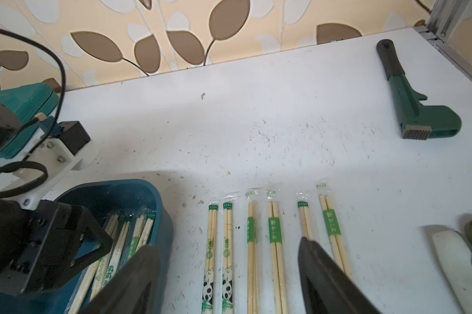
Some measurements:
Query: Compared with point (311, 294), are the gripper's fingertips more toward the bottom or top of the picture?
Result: top
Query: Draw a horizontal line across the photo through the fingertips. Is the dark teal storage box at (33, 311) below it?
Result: yes
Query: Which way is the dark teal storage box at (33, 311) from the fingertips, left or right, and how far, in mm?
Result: 217 left
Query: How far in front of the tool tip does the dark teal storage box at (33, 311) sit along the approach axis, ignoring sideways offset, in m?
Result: 0.067
